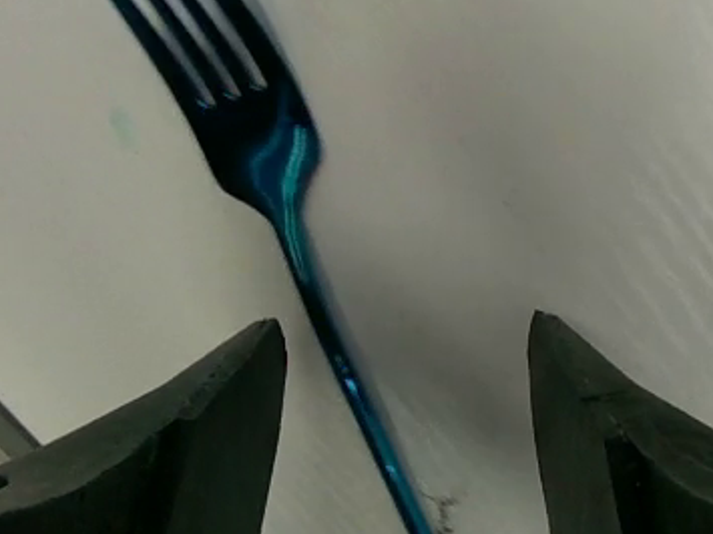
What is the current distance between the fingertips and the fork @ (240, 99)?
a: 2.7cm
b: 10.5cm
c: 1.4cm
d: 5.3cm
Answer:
d
